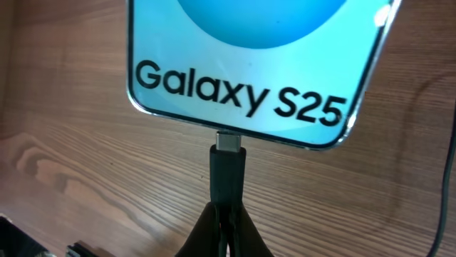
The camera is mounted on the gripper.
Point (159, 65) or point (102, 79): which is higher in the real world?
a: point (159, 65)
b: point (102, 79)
a
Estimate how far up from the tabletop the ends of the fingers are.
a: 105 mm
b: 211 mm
b
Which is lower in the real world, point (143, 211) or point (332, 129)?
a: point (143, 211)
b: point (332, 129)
a
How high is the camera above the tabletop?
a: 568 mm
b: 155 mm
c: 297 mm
c
